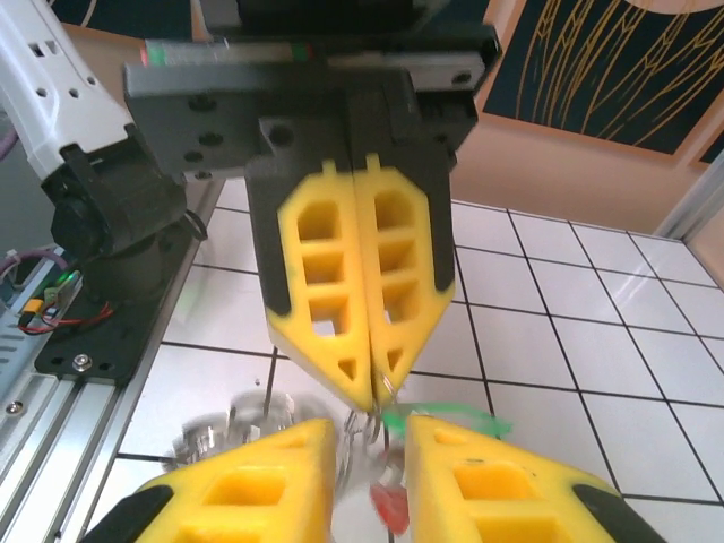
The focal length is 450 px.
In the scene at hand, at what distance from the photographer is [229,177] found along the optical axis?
0.148 m

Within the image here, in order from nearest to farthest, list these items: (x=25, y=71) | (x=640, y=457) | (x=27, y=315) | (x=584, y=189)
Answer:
1. (x=25, y=71)
2. (x=27, y=315)
3. (x=640, y=457)
4. (x=584, y=189)

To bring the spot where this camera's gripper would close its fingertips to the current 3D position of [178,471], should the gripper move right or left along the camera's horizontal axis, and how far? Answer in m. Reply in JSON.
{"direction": "left", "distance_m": 0.031}

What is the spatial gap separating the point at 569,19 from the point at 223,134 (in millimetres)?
586

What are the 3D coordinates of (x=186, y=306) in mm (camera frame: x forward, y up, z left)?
(417, -28, 164)

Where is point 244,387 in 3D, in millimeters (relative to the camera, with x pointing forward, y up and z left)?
(370, -92, 97)

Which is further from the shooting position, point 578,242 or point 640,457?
point 578,242

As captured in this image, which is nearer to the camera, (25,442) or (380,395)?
(380,395)

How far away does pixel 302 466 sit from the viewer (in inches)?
2.74

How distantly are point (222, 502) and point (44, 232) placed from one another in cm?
48.8

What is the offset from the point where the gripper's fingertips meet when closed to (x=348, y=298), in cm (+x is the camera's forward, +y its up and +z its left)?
(1.9, 2.9, 0.5)

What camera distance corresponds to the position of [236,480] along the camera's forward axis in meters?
0.071

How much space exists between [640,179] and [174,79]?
770mm

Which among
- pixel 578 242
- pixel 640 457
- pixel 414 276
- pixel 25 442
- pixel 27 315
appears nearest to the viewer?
pixel 414 276

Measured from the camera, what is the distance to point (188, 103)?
0.343 ft

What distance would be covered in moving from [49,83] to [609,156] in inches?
27.21

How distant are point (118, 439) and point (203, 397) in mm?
64

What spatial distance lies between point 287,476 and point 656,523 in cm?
42.1

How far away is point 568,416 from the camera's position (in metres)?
0.416

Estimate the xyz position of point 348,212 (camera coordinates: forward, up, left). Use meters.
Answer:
(0.111, 0.016, 0.003)

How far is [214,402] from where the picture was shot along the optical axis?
1.167 ft

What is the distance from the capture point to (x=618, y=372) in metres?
0.471

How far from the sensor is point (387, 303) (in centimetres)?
12.4

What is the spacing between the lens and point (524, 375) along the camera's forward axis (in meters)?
0.442

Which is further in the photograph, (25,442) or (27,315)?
(27,315)

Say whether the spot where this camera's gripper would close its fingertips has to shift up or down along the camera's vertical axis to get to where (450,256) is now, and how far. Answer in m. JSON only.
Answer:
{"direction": "up", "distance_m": 0.040}

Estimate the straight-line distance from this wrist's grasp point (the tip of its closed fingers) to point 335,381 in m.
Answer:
0.023
